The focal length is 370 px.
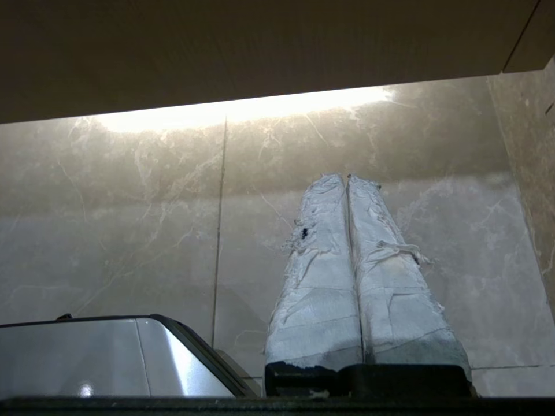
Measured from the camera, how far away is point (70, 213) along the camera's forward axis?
748mm

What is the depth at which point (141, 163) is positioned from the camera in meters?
0.756

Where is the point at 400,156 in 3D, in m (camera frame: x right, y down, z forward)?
(0.235, -0.097, 0.688)

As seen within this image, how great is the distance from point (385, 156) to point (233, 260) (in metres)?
0.339

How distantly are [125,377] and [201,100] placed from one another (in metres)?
0.379

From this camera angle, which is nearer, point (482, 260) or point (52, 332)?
point (52, 332)

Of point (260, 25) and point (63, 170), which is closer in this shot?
point (260, 25)

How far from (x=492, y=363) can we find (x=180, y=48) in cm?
62.4

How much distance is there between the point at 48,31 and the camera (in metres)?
0.456

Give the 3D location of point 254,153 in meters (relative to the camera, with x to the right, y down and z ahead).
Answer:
(-0.042, -0.103, 0.717)

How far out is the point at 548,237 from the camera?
541 millimetres

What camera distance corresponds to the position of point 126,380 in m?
0.405

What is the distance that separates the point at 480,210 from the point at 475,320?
0.193m

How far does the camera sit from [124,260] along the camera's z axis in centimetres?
68.4

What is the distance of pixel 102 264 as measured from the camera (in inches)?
27.30

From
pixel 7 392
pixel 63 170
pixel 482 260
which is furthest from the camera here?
pixel 63 170

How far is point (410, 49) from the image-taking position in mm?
469

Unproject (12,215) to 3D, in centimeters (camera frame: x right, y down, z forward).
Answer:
(-51.2, 1.4, 77.2)

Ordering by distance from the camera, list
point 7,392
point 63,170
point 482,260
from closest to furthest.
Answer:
point 7,392, point 482,260, point 63,170

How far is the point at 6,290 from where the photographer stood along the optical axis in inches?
28.04

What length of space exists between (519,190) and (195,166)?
0.598 metres

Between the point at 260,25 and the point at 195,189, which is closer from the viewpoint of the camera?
the point at 260,25

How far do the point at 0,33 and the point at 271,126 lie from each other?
41.3 centimetres
